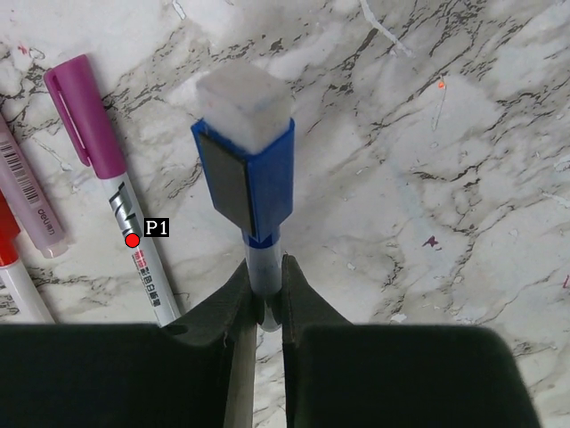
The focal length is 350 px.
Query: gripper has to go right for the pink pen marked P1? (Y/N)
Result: N
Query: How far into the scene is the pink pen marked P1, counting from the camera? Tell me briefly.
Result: 144 millimetres from the camera.
